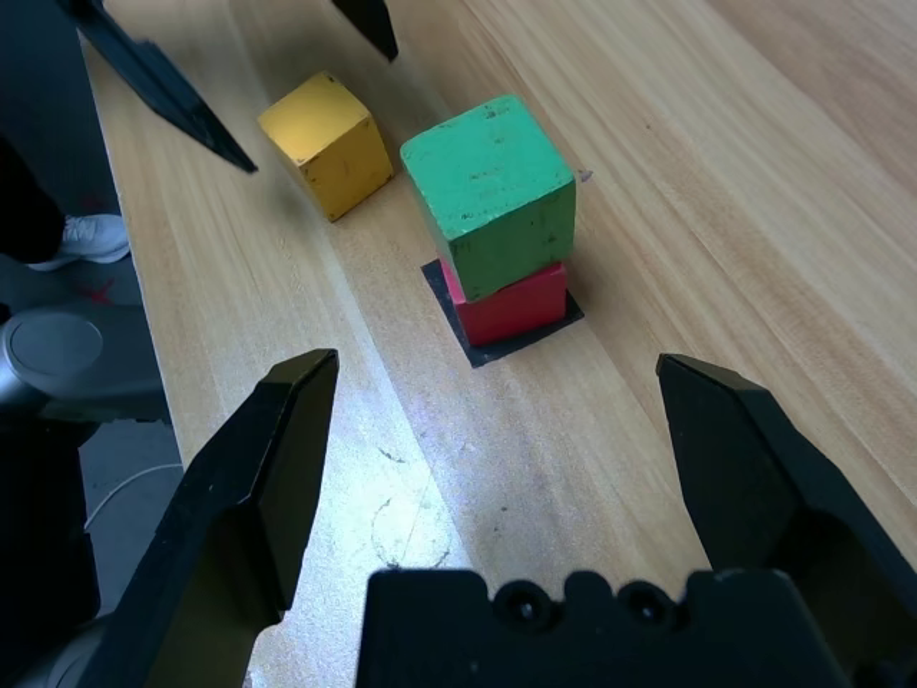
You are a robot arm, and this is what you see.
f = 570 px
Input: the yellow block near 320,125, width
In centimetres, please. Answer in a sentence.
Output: To fit around the yellow block near 320,125, the fingers should spread 3.8 cm.
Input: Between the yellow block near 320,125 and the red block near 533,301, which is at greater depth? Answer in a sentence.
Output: Checking the yellow block near 320,125 against the red block near 533,301, the farther from the camera turns out to be the yellow block.
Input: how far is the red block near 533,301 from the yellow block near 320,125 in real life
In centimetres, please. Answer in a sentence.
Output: A string stretched from the yellow block near 320,125 to the red block near 533,301 would measure 11.8 cm.
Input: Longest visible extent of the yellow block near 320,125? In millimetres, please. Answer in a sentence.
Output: The length of the yellow block near 320,125 is about 54 mm.
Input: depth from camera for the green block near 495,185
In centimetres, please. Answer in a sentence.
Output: In this image, the depth of the green block near 495,185 is roughly 16.2 cm.
